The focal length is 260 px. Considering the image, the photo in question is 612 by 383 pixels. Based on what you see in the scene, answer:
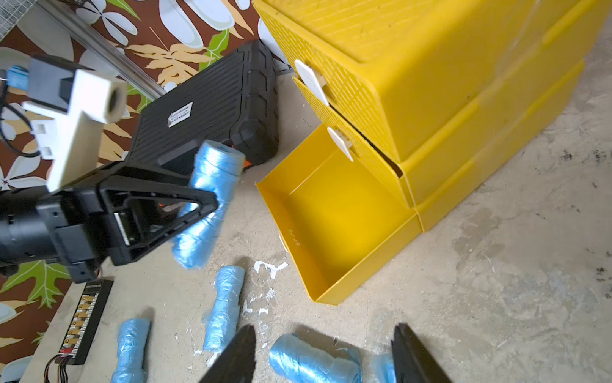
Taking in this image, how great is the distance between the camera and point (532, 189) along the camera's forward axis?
0.849 ft

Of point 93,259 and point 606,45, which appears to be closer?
point 93,259

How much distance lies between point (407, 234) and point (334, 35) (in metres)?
0.20

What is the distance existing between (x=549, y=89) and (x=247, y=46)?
1.697 ft

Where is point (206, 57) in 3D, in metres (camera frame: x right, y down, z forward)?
(-0.247, -0.314, 0.663)

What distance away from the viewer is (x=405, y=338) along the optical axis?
3.21 inches

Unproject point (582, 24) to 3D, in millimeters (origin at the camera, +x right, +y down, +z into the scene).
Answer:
(197, -111, 169)

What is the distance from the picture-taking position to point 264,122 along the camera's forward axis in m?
0.44

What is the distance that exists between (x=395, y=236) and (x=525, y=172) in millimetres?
166

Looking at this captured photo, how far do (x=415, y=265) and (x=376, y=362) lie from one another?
4.15 inches

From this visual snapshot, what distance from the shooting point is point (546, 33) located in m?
0.16

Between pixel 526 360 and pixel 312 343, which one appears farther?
pixel 312 343

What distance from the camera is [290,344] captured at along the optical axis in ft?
0.95

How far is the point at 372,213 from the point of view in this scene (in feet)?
1.09

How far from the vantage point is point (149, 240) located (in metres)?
0.22

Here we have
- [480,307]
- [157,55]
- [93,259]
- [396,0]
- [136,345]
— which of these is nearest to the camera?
[396,0]

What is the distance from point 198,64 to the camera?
69.2cm

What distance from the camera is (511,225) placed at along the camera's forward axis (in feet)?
0.84

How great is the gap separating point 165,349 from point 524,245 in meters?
0.51

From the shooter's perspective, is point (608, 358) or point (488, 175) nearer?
point (608, 358)

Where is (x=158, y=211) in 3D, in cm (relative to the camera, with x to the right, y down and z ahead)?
(-13.7, 1.8, 24.9)

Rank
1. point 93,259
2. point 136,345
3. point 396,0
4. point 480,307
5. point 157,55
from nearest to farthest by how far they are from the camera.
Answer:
point 396,0 < point 93,259 < point 480,307 < point 136,345 < point 157,55

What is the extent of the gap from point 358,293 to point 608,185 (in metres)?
0.27
